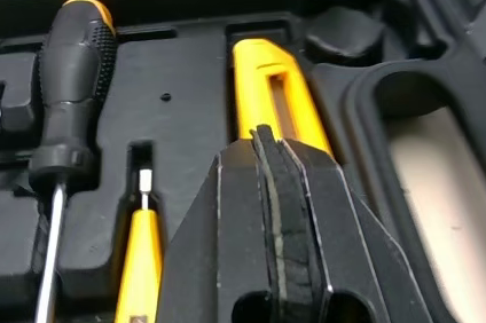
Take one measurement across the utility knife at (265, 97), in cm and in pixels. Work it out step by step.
Actual span: about 2.4 cm
Edges: (235, 100), (309, 95)
Span in pixels = sqrt((309 - 235)^2 + (100 - 95)^2) = 74 px
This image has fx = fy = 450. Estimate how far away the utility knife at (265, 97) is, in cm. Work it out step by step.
Distance from the camera = focal length * actual span / span in pixels = 450 * 2.4 / 74 = 14.6 cm
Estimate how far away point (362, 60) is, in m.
0.169
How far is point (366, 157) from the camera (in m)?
0.129
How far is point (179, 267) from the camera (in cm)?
6.0
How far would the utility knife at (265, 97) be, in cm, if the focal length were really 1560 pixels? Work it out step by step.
Distance from the camera = focal length * actual span / span in pixels = 1560 * 2.4 / 74 = 50.6 cm
